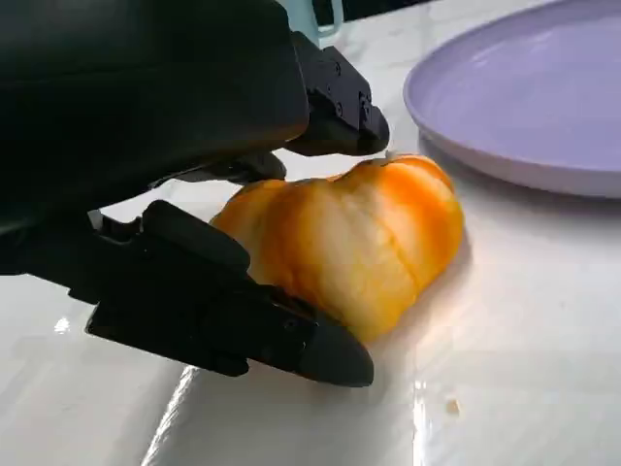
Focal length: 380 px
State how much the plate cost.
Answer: The photo doesn't show what the plate cost, so I can't tell.
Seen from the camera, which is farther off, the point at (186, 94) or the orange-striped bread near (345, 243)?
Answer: the orange-striped bread near (345, 243)
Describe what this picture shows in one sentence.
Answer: A black robotic gripper is closing around an orange and cream bread-like item on a glossy white surface, with a purple plate nearby.
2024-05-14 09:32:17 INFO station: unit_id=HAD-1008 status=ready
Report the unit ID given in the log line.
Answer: HAD-1008
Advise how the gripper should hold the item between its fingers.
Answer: Gently, without squashing it.
